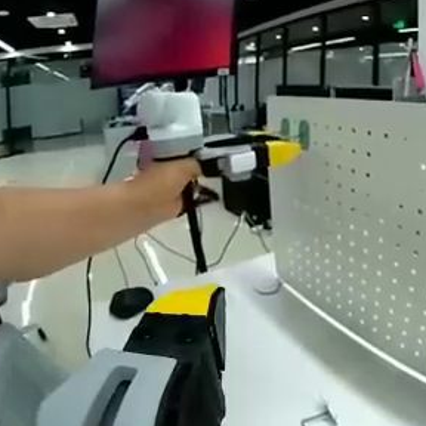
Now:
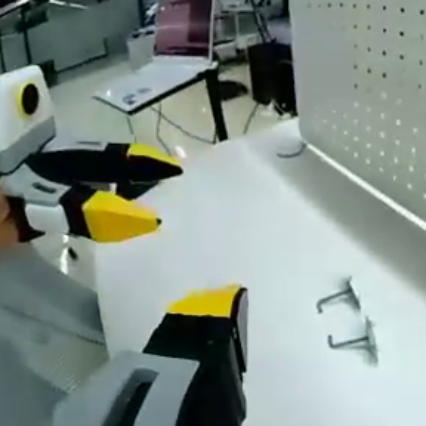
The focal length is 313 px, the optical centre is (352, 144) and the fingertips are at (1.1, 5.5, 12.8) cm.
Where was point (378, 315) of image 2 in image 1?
out of view
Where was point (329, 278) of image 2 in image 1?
[309, 401]
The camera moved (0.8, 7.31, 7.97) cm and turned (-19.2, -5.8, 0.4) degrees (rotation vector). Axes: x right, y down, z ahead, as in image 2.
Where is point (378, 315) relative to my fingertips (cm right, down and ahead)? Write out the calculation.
In image 1: out of view, so can't triangulate
Estimated depth ≈ 27.2 cm
Right of the camera ≈ 2.5 cm
Down from the camera ≈ 16.7 cm
Offset = (right, down, depth) - fingertips = (2.5, 16.7, 27.2) - (1.1, 5.5, 12.8) = (1.4, 11.2, 14.4) cm
Between the fingers? no
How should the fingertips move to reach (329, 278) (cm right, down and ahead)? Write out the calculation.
In image 1: (309, 401)
Lens distortion: too large to triangulate
Estimated depth ≈ 31.4 cm
Right of the camera ≈ -2.5 cm
Down from the camera ≈ 14.4 cm
Offset = (right, down, depth) - fingertips = (-2.5, 14.4, 31.4) - (1.1, 5.5, 12.8) = (-3.6, 8.9, 18.6) cm
Between the fingers? no
